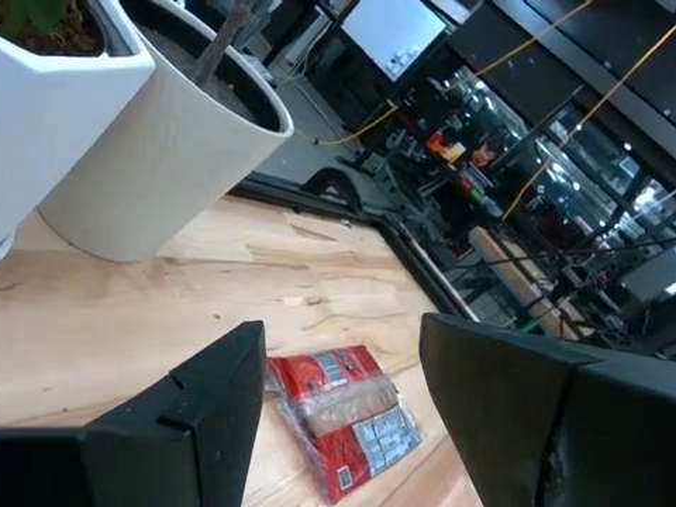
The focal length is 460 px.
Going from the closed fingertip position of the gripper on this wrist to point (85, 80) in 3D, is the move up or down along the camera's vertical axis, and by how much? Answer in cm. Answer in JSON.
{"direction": "up", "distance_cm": 8.1}

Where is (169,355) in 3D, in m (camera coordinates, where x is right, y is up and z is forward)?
(-0.101, -0.061, 0.264)

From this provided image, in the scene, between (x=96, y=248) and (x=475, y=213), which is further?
(x=475, y=213)

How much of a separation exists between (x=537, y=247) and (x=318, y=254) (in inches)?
107.54

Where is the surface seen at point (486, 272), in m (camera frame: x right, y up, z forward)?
(0.481, -0.062, 1.539)

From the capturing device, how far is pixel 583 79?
2.967 m

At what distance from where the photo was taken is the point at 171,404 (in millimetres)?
62

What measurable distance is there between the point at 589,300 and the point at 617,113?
1.945 metres

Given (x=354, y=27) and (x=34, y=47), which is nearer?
(x=34, y=47)

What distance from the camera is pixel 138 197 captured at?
9.77 inches

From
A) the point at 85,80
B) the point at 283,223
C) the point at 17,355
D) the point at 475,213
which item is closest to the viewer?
the point at 85,80

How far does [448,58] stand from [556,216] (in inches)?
51.12

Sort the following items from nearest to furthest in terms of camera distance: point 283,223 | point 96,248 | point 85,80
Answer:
1. point 85,80
2. point 96,248
3. point 283,223

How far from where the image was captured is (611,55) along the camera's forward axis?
115.48 inches

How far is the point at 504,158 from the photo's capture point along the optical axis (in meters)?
3.049

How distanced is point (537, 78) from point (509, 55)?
9.48 inches

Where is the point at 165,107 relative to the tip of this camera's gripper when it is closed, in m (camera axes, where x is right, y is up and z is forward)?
(-0.082, 0.089, 0.100)

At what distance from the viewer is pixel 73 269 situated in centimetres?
25.4

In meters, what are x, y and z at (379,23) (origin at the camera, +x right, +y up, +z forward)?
(0.280, 1.601, 3.199)

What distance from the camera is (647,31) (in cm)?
288.3

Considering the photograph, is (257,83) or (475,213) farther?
(475,213)

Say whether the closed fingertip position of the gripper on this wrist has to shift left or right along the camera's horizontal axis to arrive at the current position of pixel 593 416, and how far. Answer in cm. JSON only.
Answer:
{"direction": "right", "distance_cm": 3.0}

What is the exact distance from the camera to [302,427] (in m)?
0.298

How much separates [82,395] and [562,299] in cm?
143.4

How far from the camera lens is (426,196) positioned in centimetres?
292.2

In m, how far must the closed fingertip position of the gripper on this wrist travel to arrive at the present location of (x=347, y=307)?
0.356

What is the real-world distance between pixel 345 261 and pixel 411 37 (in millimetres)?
3015
